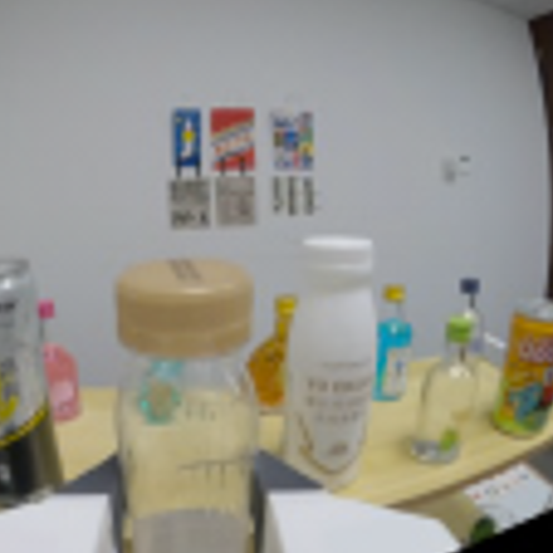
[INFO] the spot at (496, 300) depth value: 2.58m
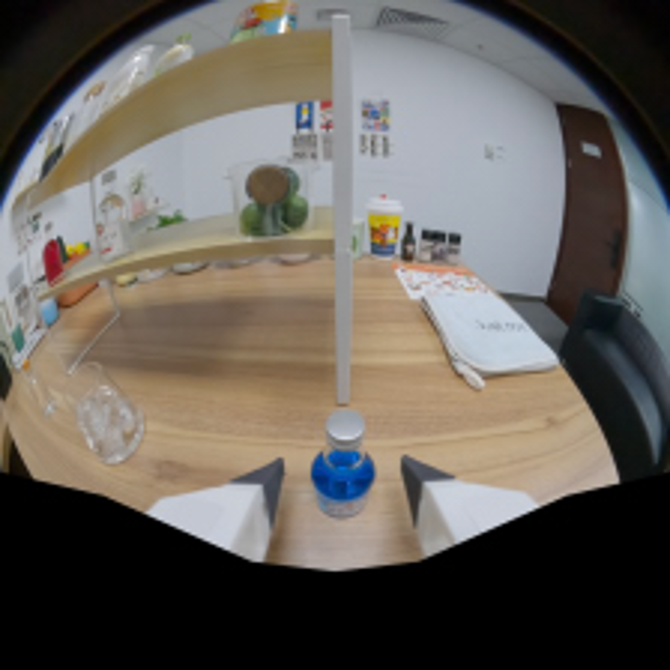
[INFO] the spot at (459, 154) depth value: 1.48m
